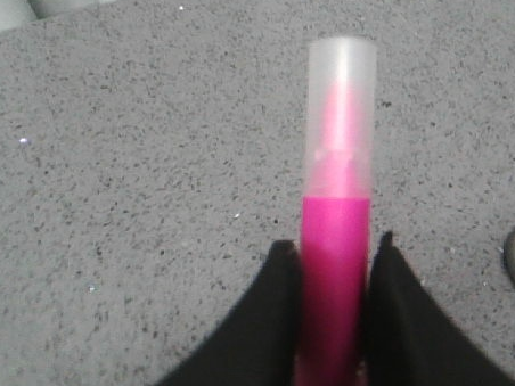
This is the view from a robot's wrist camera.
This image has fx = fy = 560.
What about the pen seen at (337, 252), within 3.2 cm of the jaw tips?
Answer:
Yes.
